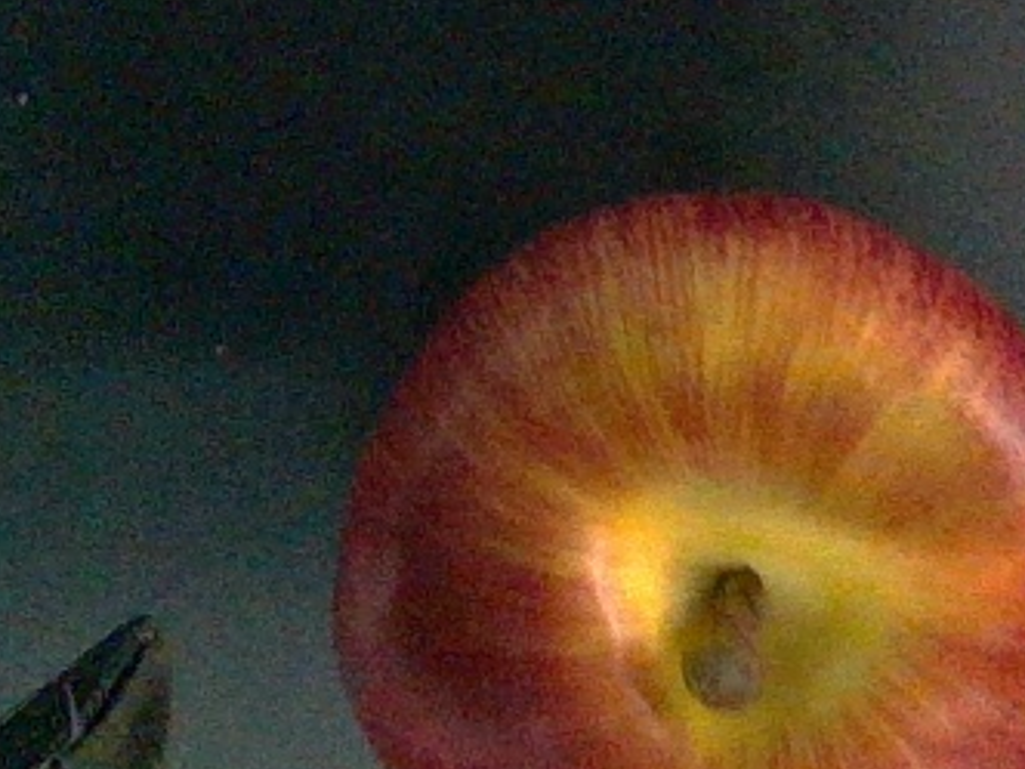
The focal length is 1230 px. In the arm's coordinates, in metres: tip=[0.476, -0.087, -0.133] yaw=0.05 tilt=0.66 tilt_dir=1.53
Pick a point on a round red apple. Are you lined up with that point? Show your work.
Round red apple: pixel (733, 579)
Spot straight below the gripper: (671, 670)
Error right in the picture ≈ 0.004 m
Error up in the picture ≈ 0.008 m
Picture right, in the arm's axes = (cos(yaw), sin(yaw)) = (cos(0.05), sin(0.05)) = (0.999, 0.050)
Picture up, in the arm's axes = (-sin(yaw), cos(yaw)) = (-0.050, 0.999)
Move = error right × picture right + error up × picture up = 0.004 × (0.999, 0.050) + 0.008 × (-0.050, 0.999) = (0.004, 0.008) m
New position = tip + move = (0.476, -0.087) + (0.004, 0.008) = (0.480, -0.079) m
Distance to move = √(0.004² + 0.008²) = 0.009 m
Lined up (within 0.02 m)? 0.009 < 0.02, so yes
